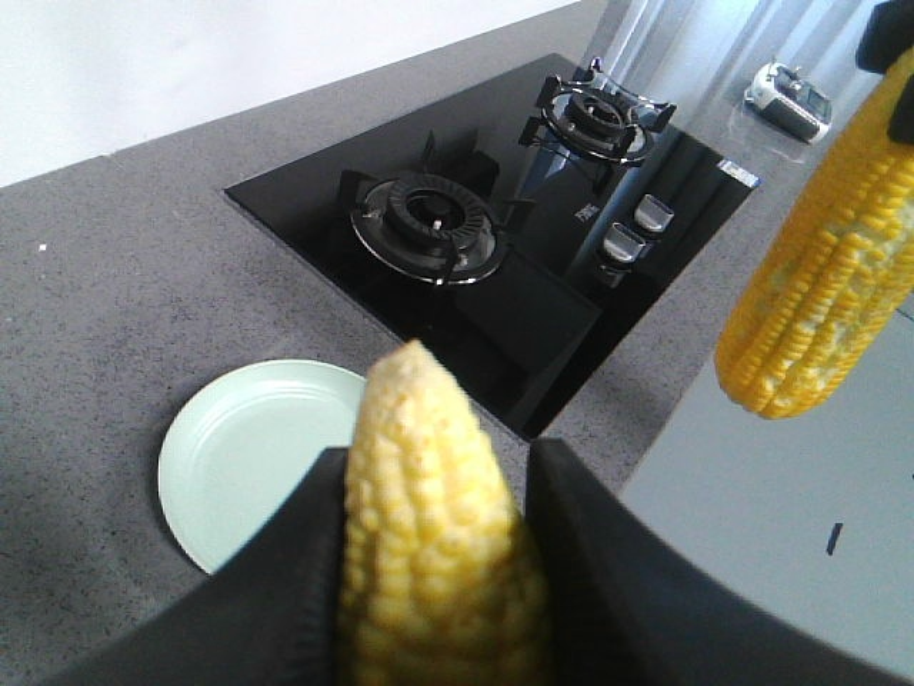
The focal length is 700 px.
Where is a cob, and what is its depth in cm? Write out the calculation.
Pixel: (443, 593)
Edge pixels: (346, 513), (519, 513)
Size in the image = 519 − 346 = 173 px
True size ≈ 2.3 cm
Depth = focal length × true size / size in the image = 700 × 2.3 / 173 = 9.3 cm
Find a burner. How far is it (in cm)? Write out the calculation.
Pixel: (423, 225)
Edge pixels: (364, 196), (499, 263)
Size in the image = √((499 − 364)² + (263 − 196)²) = 151 px
True size ≈ 16.2 cm
Depth = focal length × true size / size in the image = 700 × 16.2 / 151 = 75.1 cm
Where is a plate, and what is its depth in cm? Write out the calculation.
Pixel: (246, 439)
Edge pixels: (167, 519), (328, 365)
Size in the image = √((328 − 167)² + (519 − 365)²) = 223 px
True size ≈ 17.1 cm
Depth = focal length × true size / size in the image = 700 × 17.1 / 223 = 53.7 cm
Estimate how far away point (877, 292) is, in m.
0.25
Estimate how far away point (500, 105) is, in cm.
103.7
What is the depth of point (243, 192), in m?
0.73
